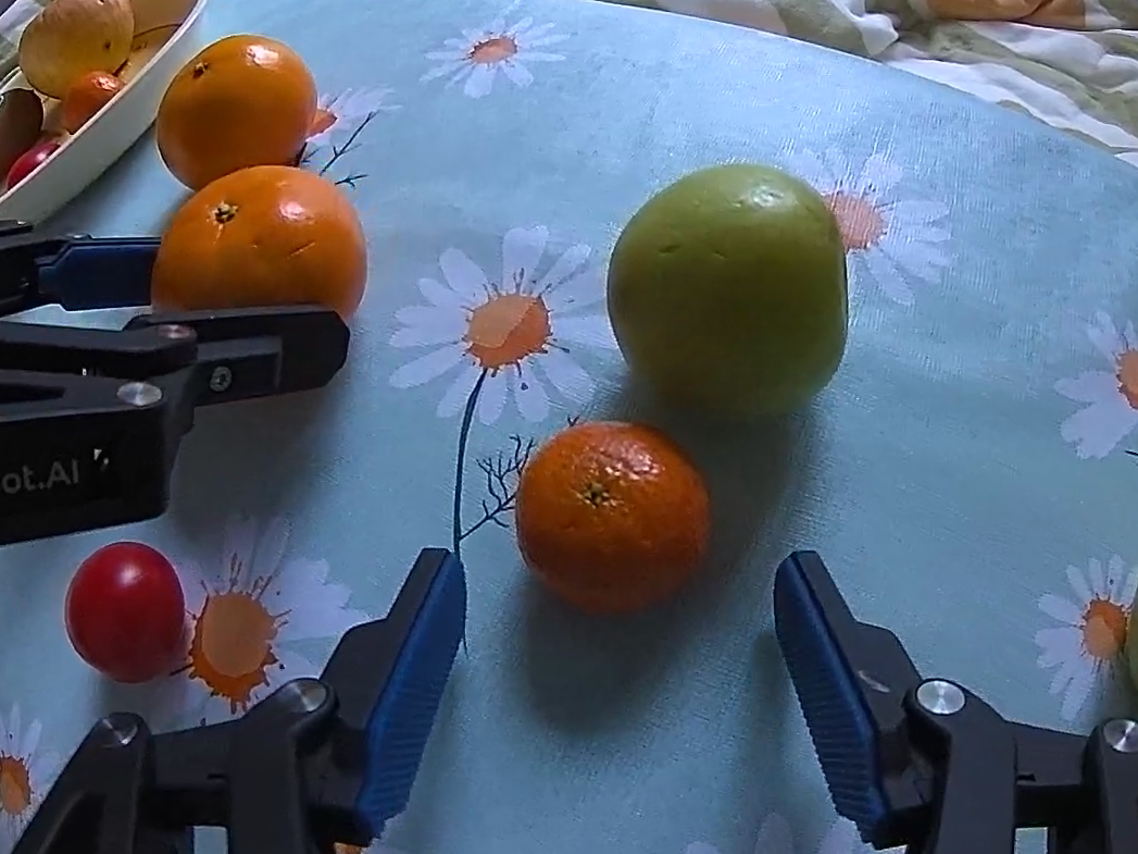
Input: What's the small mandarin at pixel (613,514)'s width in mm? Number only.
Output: 34
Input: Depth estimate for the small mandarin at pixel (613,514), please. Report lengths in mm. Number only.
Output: 110
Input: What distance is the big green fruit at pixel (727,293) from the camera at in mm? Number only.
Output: 111
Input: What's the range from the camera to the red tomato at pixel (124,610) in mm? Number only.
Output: 111
